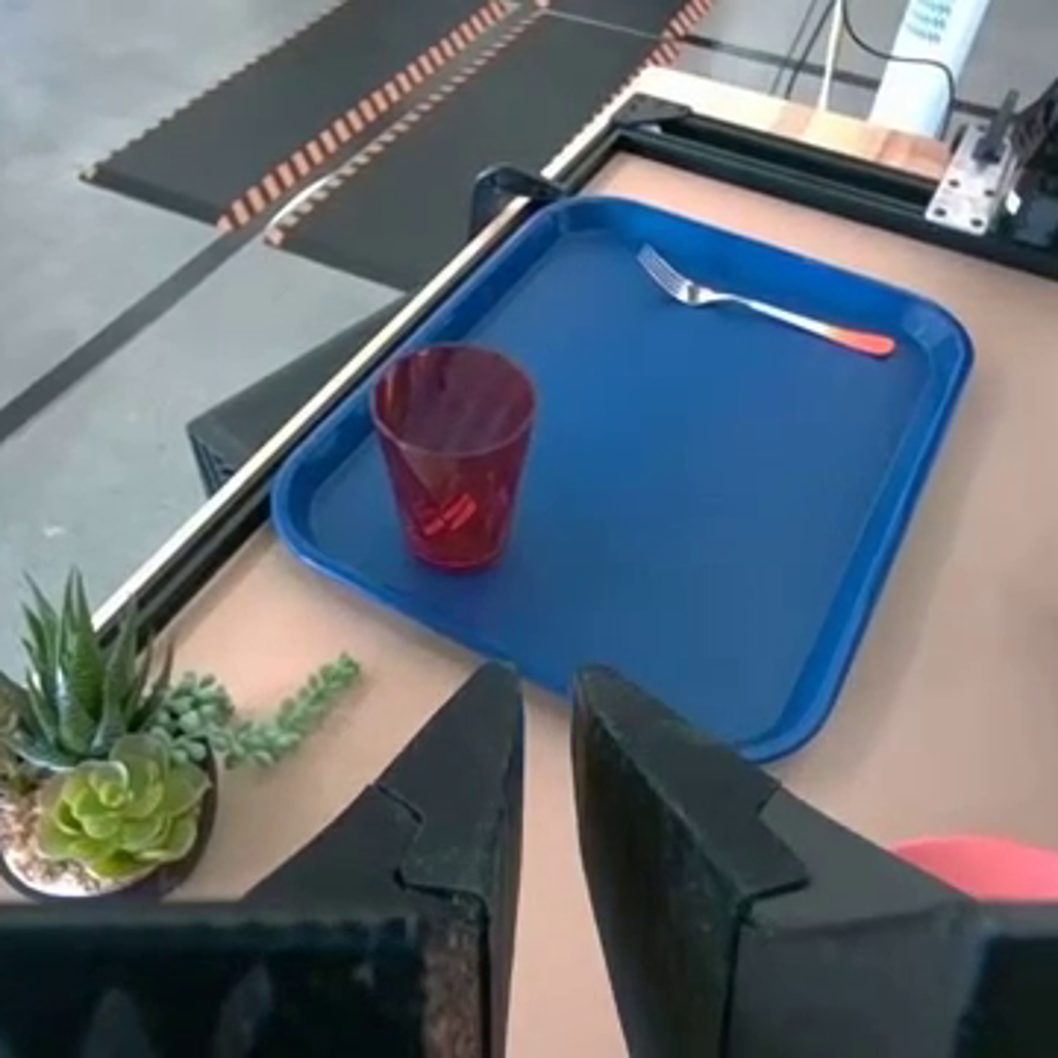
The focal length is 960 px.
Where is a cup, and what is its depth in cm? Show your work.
Pixel: (456, 398)
Opposite edges: (454, 345), (454, 568)
Size in the image = 568 - 345 = 223 px
Real size ~ 13.3 cm
Distance = focal length * real size / size in the image = 960 * 13.3 / 223 = 57.3 cm
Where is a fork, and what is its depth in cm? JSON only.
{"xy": [697, 295], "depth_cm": 78.3}
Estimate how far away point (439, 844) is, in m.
0.064
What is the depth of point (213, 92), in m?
3.019
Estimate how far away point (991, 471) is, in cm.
65.8
